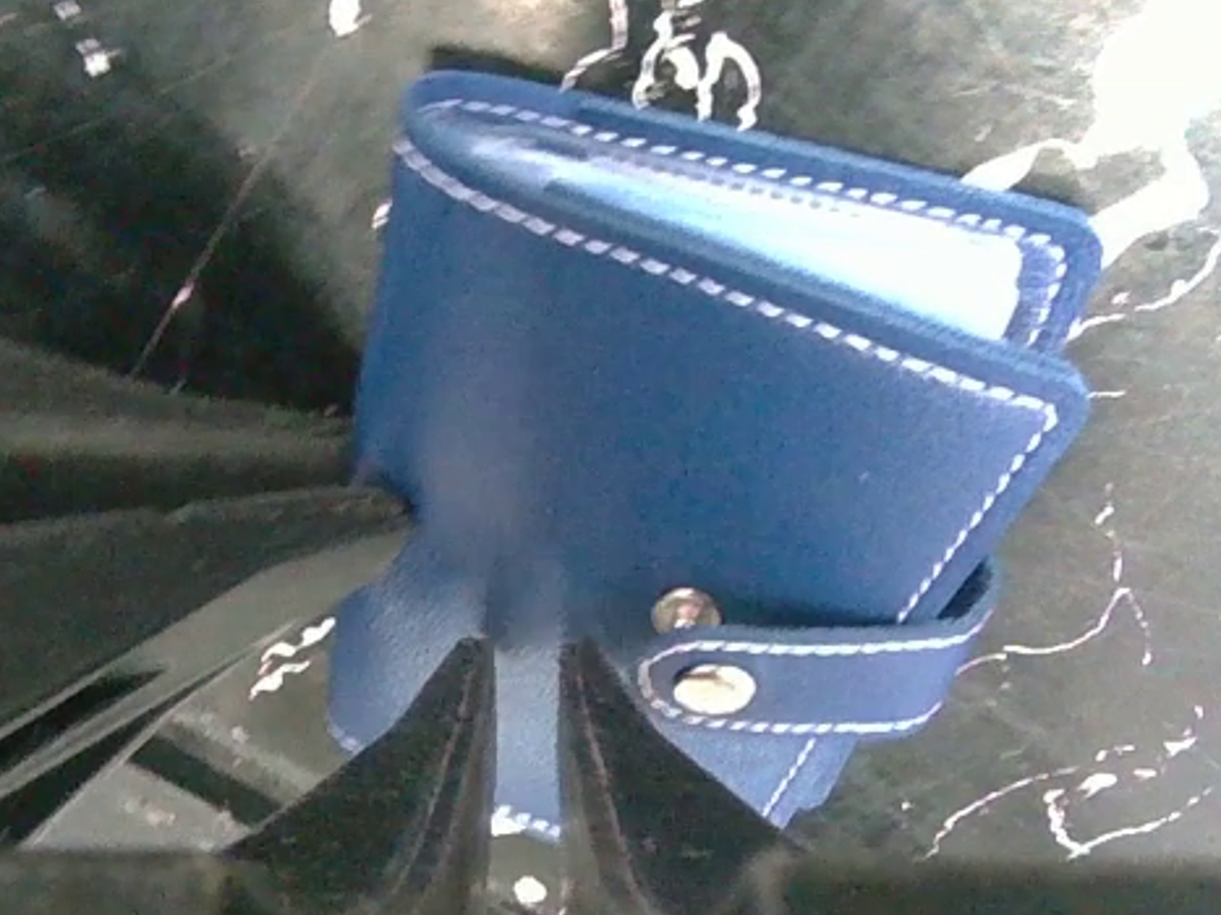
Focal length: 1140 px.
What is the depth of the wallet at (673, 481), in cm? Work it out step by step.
Actual size ~ 7.8 cm
Edges: (354, 432), (1003, 532)
Size in the image = sqrt((1003 - 354)**2 + (532 - 432)**2) = 657 px
Depth = focal length * actual size / size in the image = 1140 * 7.8 / 657 = 13.5 cm
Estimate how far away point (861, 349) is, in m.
0.12
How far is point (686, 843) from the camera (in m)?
0.08
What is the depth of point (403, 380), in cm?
13.7
